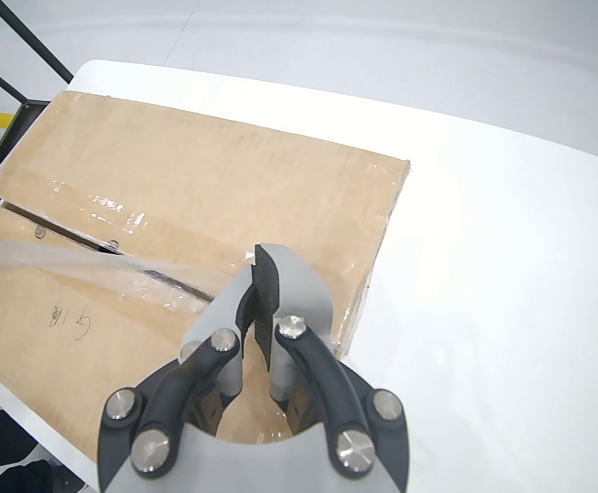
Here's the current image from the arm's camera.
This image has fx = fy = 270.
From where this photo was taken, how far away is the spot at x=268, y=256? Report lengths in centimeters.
About 10.6 cm.
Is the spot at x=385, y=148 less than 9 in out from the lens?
no
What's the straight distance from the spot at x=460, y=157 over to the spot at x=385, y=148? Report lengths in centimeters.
That's roughly 8.5 cm.
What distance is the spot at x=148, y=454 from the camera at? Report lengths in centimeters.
I'd estimate 5.1 cm.
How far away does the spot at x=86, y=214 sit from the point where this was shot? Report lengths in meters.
Its depth is about 0.173 m.
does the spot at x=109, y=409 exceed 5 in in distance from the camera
no
